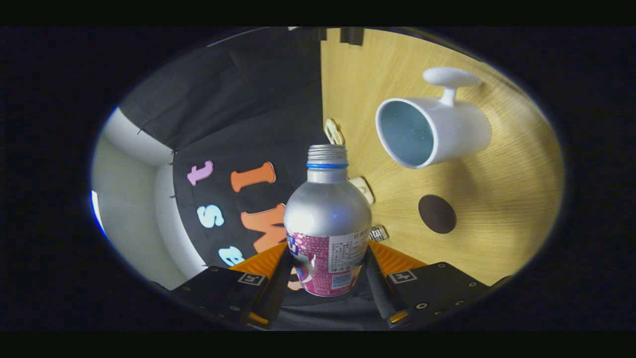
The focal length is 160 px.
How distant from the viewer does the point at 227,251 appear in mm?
692

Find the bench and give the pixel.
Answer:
[502,219]

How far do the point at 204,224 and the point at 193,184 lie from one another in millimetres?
261

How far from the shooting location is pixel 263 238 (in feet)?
2.292

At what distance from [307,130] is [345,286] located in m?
0.697

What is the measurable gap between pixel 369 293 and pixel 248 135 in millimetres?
1125

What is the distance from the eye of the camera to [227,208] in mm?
696

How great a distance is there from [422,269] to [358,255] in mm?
49

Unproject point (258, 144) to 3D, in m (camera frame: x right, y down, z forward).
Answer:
(-0.289, -0.217, 0.687)

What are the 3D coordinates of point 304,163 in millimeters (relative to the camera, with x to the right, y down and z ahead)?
(-74, -113, 707)

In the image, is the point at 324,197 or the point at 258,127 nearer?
the point at 324,197

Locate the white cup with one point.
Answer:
(432, 130)

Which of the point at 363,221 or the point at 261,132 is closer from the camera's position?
the point at 363,221

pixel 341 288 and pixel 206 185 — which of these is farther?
pixel 206 185

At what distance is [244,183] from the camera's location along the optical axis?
694 millimetres

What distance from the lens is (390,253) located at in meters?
0.104

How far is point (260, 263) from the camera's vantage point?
96 mm

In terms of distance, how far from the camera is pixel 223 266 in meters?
0.690

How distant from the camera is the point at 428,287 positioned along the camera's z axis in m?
0.051
